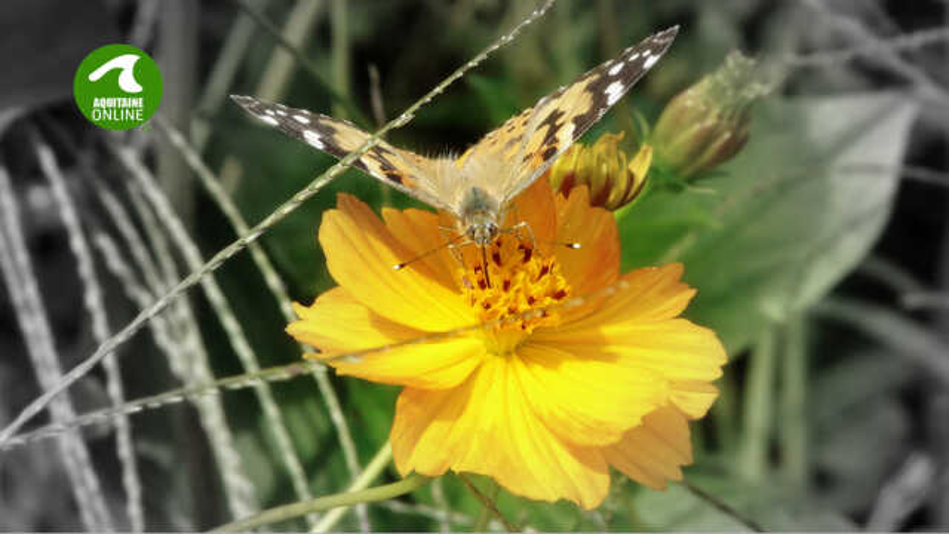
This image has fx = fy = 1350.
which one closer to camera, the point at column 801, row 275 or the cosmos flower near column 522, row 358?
The cosmos flower near column 522, row 358.
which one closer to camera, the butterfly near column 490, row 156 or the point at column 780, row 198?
The butterfly near column 490, row 156.
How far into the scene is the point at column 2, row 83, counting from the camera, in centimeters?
20.7 cm.
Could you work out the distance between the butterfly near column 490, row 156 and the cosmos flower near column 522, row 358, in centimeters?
2.5 cm.
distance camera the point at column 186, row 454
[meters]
0.207 m.
